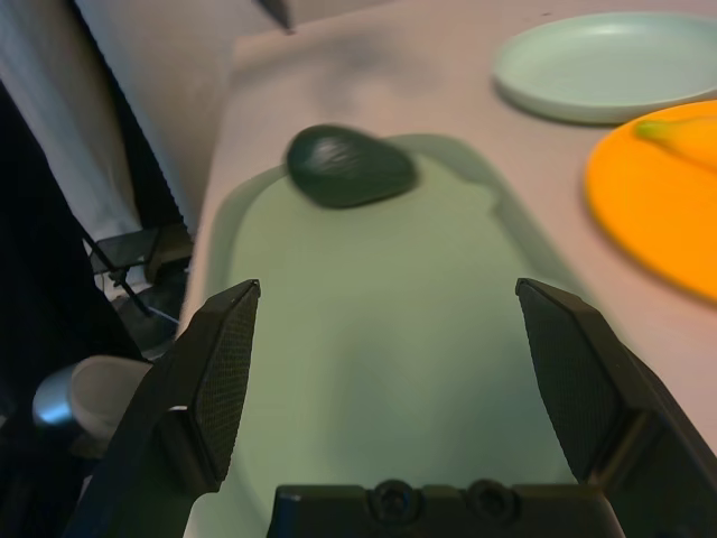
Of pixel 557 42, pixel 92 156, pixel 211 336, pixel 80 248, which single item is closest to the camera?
pixel 211 336

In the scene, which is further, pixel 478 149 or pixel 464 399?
pixel 478 149

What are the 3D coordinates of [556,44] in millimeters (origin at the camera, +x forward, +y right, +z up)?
(430, 201, 221)

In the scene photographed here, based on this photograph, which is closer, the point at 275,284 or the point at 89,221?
the point at 275,284

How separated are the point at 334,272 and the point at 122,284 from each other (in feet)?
3.357

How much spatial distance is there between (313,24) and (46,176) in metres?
0.433

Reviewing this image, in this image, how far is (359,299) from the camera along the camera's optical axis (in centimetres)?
26.1

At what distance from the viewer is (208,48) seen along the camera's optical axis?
933 mm

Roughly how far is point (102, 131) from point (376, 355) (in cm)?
102.5

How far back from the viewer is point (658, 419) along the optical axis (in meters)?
0.074

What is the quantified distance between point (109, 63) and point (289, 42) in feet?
1.703

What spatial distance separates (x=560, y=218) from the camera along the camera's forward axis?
27.6 centimetres

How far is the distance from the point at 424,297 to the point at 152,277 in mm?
1194

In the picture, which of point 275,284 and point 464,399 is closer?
point 464,399

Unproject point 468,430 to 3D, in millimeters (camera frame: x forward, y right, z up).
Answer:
(193, 51, -71)

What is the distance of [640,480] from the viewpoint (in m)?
0.079

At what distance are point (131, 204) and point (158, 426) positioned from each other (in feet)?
3.983

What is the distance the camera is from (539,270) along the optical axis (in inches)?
9.80

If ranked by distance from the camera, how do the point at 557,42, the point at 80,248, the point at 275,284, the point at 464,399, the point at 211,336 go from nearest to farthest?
the point at 211,336, the point at 464,399, the point at 275,284, the point at 557,42, the point at 80,248

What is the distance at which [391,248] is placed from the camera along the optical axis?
28.6 centimetres

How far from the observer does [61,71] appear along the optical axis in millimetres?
866

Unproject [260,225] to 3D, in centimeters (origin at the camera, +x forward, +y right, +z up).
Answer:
(33.1, -6.9, 3.2)

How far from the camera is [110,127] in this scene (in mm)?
1009
